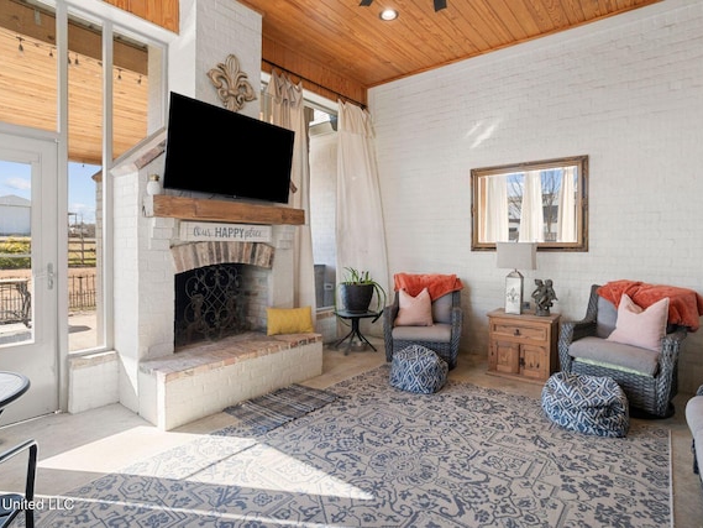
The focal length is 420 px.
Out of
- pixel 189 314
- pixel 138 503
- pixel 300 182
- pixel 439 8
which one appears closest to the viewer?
pixel 138 503

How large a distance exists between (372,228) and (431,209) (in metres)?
0.77

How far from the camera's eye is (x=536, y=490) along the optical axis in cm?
210

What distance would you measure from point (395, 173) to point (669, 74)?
9.29ft

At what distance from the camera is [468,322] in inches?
188

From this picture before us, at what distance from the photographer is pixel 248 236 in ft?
12.4

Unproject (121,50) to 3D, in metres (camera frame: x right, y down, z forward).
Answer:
(-1.86, -1.73, 3.48)

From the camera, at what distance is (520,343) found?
384cm

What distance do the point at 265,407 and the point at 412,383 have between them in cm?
118

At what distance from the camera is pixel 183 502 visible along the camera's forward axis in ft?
6.69

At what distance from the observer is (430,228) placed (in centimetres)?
506

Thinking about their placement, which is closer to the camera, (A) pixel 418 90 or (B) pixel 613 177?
(B) pixel 613 177

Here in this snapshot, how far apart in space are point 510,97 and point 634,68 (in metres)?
1.10

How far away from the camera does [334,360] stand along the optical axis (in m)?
4.43

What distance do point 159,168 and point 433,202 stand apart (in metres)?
3.01

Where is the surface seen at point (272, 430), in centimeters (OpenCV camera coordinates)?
(-52, 110, 280)

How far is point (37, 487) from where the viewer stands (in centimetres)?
217

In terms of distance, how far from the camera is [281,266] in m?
4.10

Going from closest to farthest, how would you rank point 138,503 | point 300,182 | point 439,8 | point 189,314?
point 138,503
point 439,8
point 189,314
point 300,182

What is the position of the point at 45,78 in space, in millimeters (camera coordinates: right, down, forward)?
(-2177, -1318, 3061)

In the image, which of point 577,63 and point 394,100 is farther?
point 394,100

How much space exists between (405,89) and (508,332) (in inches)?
125

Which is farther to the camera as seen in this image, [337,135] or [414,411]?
[337,135]
